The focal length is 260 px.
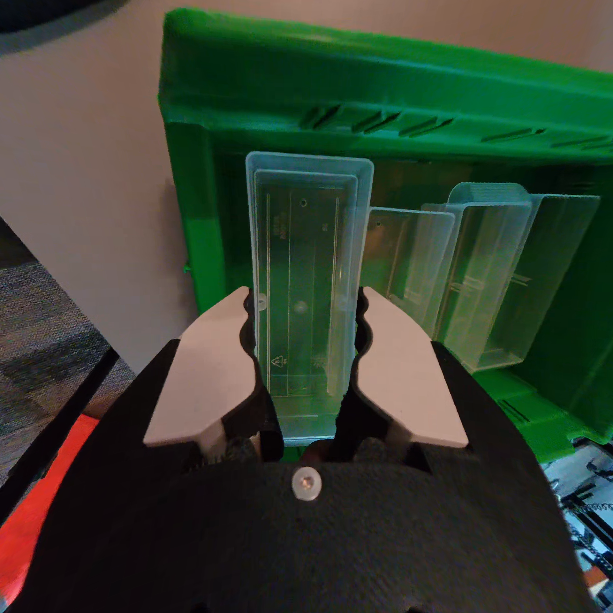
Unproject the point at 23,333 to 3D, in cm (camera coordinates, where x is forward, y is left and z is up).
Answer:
(80.8, 89.0, -8.6)

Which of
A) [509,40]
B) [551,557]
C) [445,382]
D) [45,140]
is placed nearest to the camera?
[551,557]

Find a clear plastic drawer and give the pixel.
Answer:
[306,265]

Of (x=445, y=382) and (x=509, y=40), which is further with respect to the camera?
(x=509, y=40)

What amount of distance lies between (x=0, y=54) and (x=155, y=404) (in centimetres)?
16.7

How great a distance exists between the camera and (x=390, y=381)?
76mm

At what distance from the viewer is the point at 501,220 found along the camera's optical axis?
0.604 ft

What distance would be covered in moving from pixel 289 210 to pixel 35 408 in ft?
4.285

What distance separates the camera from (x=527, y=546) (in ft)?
0.149

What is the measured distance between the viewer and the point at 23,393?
0.885m

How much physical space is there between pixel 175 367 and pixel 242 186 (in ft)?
0.381

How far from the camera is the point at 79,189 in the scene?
5.35 inches

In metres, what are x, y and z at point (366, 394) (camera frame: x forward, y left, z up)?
(0.072, -0.017, -0.025)

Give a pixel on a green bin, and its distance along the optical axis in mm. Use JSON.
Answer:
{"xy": [365, 86], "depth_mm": 74}

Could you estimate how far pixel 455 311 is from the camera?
0.228m

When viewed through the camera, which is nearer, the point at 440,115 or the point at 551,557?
the point at 551,557

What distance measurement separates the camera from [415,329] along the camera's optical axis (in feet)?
0.320

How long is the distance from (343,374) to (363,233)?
0.246 ft

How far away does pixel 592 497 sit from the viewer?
281.4 centimetres
